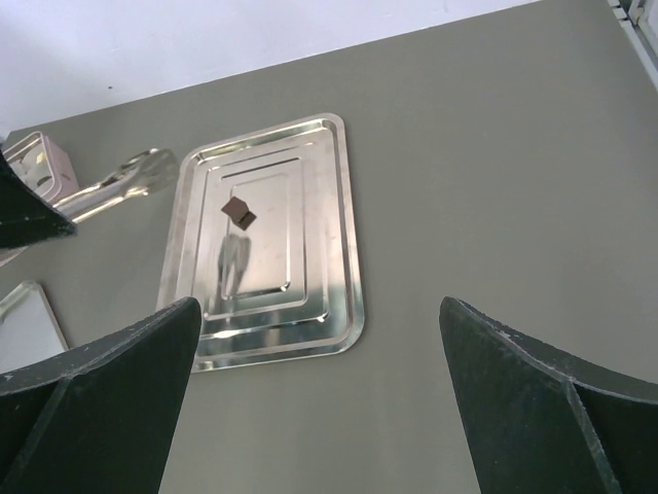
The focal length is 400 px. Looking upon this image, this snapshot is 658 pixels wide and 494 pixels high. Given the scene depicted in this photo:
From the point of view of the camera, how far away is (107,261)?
1.880 ft

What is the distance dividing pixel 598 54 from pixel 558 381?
59.2cm

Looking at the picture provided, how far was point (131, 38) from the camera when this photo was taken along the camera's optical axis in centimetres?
65.5

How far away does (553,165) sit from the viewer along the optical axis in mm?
448

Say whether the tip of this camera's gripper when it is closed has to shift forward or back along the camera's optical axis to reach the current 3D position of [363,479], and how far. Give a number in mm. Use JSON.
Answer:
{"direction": "forward", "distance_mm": 204}

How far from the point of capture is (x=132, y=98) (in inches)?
29.92

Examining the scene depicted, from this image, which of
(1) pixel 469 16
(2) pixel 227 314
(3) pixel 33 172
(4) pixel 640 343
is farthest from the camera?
(3) pixel 33 172

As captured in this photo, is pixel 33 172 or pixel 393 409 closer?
pixel 393 409

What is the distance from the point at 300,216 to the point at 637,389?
459mm

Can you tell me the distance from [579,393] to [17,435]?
0.09m

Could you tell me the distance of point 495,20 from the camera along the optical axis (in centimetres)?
58.8

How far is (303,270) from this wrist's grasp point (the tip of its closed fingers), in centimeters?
32.7

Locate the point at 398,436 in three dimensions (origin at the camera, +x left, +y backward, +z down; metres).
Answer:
(-0.063, -0.362, 0.168)

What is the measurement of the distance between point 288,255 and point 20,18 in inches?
23.35

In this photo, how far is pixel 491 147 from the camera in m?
0.48

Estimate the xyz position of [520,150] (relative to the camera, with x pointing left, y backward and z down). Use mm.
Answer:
(-225, -469, -117)

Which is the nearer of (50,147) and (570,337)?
(570,337)

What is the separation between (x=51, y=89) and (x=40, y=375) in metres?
0.88

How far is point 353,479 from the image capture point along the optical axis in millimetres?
356

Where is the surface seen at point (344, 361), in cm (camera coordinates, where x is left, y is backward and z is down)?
(-1.6, -40.8, 11.3)

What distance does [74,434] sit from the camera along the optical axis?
0.245ft

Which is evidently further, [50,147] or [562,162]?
[50,147]

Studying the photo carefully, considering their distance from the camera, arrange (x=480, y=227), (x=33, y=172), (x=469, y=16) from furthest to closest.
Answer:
(x=33, y=172) > (x=469, y=16) > (x=480, y=227)

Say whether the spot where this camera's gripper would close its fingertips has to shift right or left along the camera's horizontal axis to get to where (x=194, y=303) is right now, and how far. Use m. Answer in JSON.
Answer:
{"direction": "left", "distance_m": 0.044}

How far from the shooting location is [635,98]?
459 millimetres

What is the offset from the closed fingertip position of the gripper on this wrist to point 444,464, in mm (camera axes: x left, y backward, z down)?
(-102, -192, 163)

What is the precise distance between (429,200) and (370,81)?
9.34 inches
